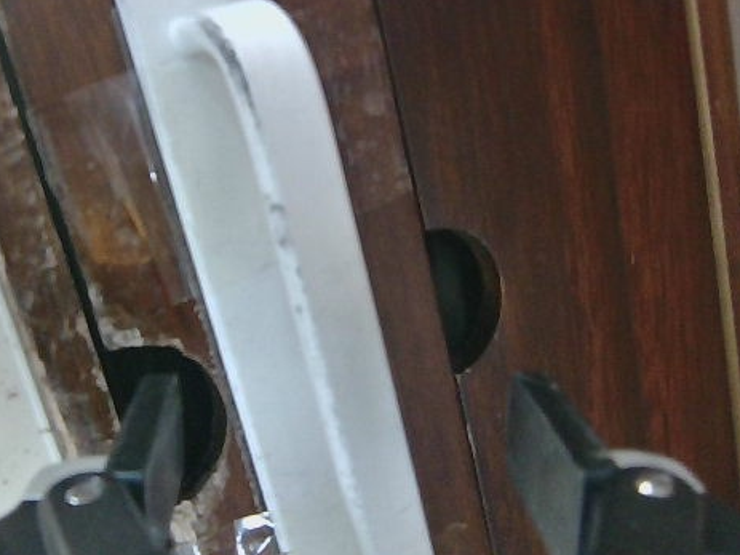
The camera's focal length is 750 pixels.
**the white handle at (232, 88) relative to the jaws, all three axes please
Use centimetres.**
2.1 centimeters left; 6.5 centimeters up; 2.1 centimeters back

